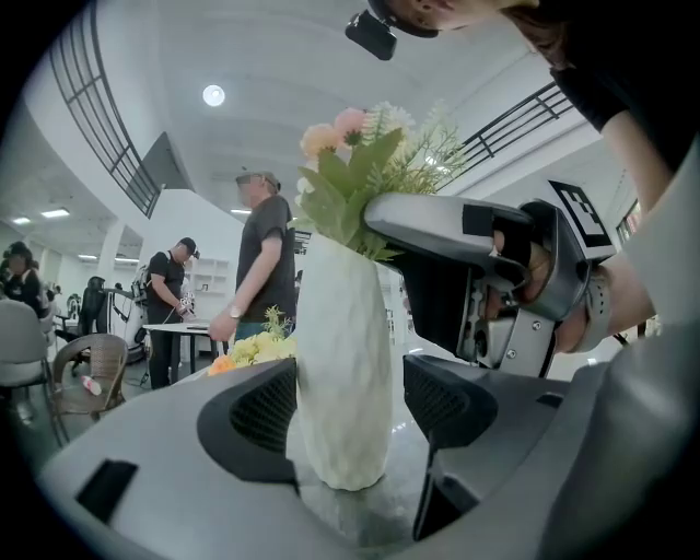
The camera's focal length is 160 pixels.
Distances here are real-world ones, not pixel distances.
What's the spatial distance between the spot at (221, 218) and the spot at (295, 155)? 3.31 m.
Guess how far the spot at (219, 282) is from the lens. 2.70 m.
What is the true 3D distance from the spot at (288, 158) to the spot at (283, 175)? 0.79 m.
